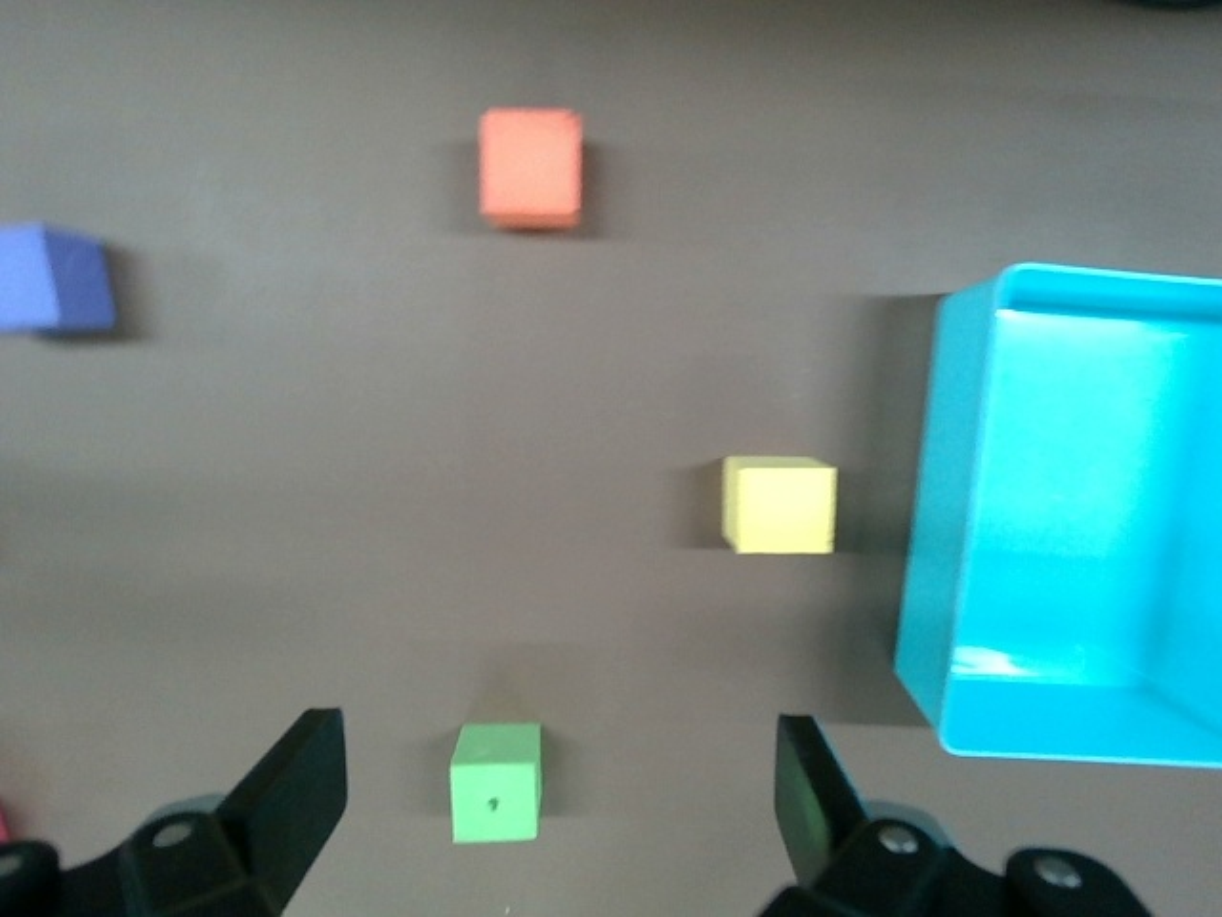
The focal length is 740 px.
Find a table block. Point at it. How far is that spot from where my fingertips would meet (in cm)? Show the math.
Where the fingertips would meet: at (567, 730), depth: about 16.4 cm
Table block: at (499, 755), depth: about 53.7 cm
Ahead = object depth - fingertip depth = 53.7 - 16.4 = 37.3 cm
Right of the fingertips: about -7.4 cm
Down from the fingertips: about 15.5 cm
Distance = sqrt(ahead^2 + right^2 + down^2) = sqrt(37.3^2 + (-7.4)^2 + 15.5^2) = 41.1 cm
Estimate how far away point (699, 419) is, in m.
0.553
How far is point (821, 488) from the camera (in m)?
0.498
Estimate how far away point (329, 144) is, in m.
0.516
